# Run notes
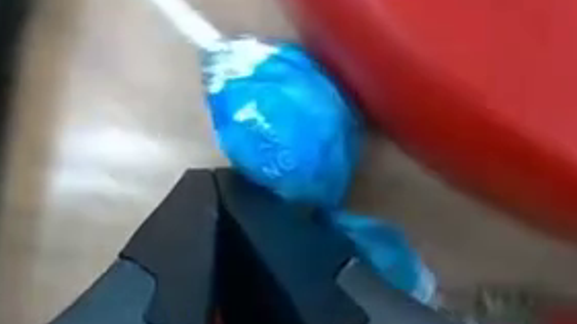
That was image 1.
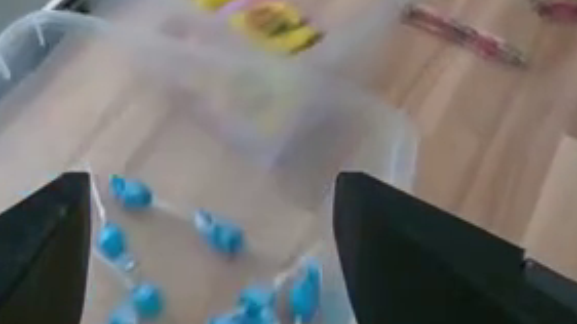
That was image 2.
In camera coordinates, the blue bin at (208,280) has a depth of 47.8 cm.
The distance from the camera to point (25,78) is 55.6 cm.
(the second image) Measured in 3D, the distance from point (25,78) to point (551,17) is 49.1 cm.
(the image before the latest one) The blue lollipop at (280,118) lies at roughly 8.9 cm from the camera.
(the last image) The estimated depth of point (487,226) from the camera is 53.0 cm.
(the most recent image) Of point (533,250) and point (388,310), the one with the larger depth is point (533,250).
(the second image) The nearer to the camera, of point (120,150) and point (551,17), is point (120,150).
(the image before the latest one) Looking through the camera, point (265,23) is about 10.4 cm away.
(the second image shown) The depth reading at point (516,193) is 54.9 cm.
